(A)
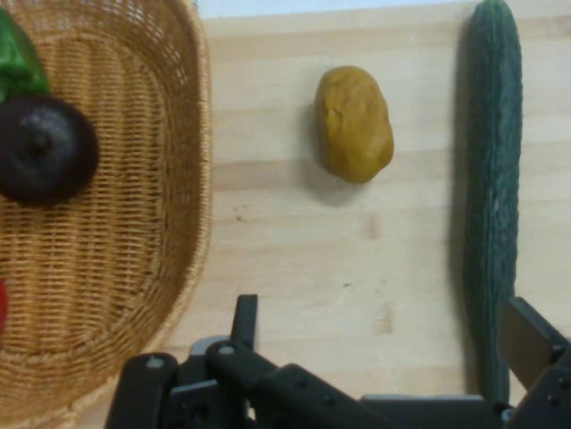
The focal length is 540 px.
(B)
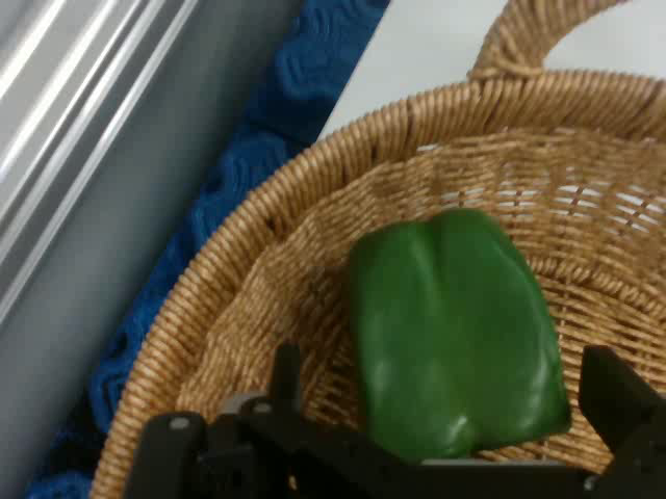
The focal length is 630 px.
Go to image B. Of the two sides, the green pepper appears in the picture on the right.
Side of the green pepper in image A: left.
